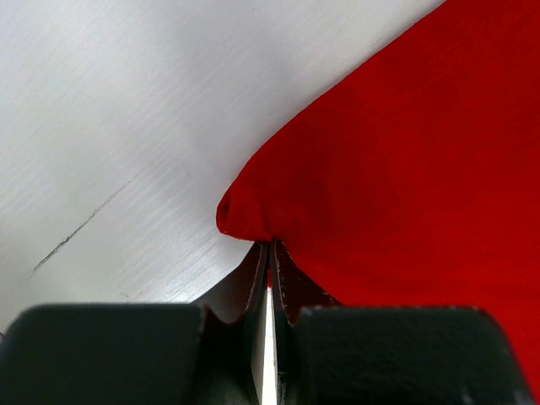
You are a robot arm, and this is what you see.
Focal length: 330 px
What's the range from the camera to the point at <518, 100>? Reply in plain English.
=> About 0.127 m from the camera.
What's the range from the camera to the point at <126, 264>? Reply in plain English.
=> About 0.154 m from the camera.
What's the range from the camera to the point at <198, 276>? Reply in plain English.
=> About 0.155 m from the camera.
